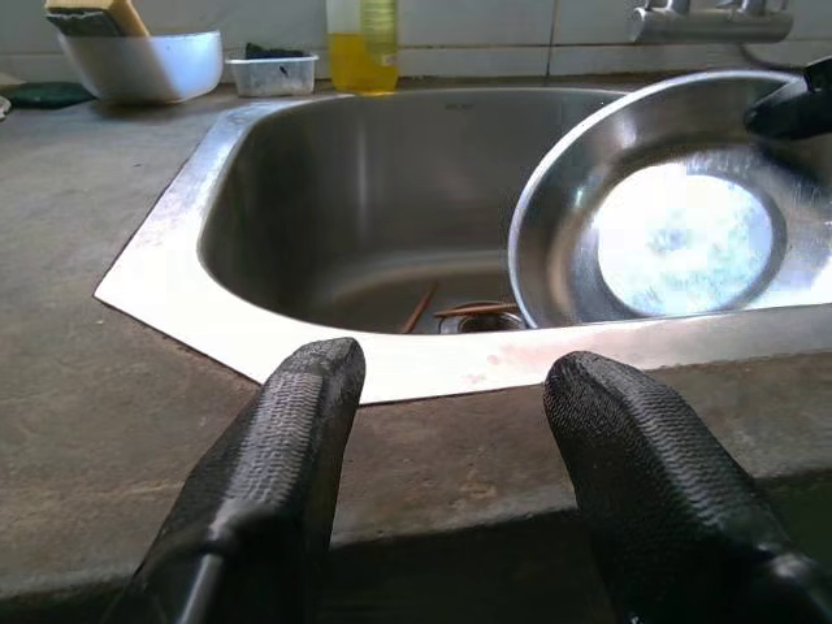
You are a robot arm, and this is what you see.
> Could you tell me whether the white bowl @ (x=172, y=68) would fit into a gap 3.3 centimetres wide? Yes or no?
no
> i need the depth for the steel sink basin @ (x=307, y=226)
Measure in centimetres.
51.1 centimetres
